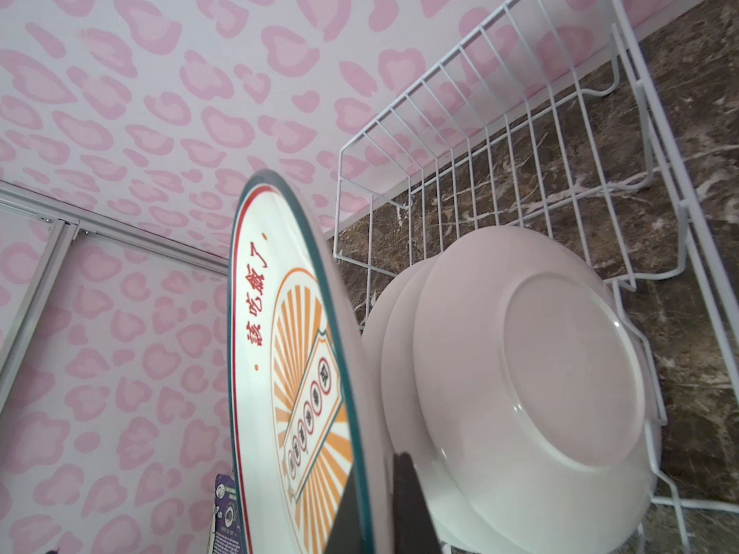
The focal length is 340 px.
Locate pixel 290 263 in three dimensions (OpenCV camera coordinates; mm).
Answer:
(-36, -6, 157)

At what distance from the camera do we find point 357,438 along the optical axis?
6.6cm

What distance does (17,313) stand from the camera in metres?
0.616

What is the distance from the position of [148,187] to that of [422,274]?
615 millimetres

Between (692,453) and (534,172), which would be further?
(534,172)

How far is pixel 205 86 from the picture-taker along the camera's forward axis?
0.456 meters

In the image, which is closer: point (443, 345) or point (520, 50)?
point (443, 345)

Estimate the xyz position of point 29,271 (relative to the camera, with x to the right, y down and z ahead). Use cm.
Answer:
(-62.1, -1.0, 64.4)

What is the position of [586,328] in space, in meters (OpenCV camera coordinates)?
(0.141, 0.032, 0.218)

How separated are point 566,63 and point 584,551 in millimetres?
436

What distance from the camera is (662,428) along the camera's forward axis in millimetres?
242

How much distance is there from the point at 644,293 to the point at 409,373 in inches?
8.45

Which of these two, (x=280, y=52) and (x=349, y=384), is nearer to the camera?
(x=349, y=384)

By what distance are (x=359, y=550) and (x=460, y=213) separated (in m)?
0.419

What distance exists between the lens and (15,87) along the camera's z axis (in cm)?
47.2

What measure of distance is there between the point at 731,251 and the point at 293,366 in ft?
1.027

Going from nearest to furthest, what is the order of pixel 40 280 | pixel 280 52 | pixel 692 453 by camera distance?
pixel 692 453, pixel 280 52, pixel 40 280

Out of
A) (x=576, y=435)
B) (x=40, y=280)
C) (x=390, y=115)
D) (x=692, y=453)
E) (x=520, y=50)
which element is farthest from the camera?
(x=40, y=280)

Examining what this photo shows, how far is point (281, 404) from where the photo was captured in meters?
0.185

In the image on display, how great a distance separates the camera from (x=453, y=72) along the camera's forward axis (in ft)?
1.354

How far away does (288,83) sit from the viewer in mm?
444

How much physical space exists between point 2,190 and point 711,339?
3.261 ft

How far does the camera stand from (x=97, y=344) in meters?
0.685
